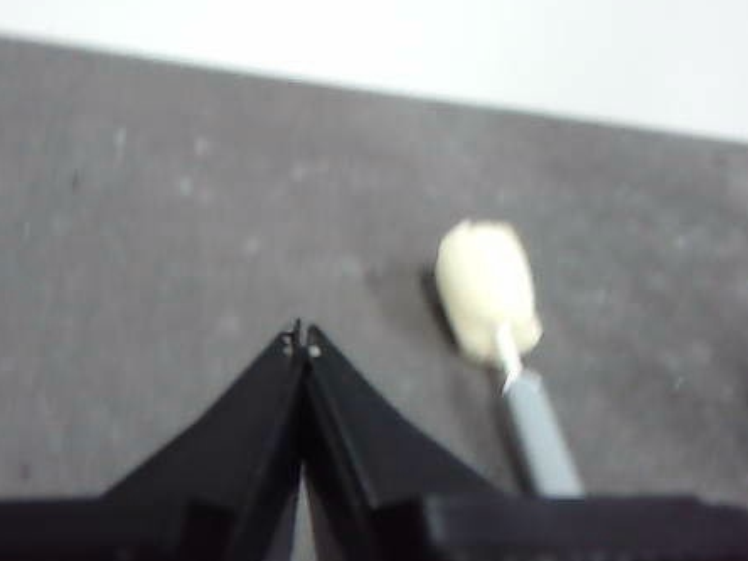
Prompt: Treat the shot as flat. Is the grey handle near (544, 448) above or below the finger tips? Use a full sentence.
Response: In the shot, the grey handle near (544, 448) is below the finger tips.

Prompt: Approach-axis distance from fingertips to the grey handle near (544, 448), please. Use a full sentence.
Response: In the pointing direction, the distance still to close between the jaws and the grey handle near (544, 448) is 18.5 cm.

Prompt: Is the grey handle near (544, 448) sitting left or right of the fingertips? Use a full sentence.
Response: Relative to the gripper, the grey handle near (544, 448) is on the right.

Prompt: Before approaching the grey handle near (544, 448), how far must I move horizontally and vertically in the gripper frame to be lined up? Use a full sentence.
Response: To line the gripper up with the grey handle near (544, 448) in its own frame, it should move 11.6 cm right and 16.8 cm down.

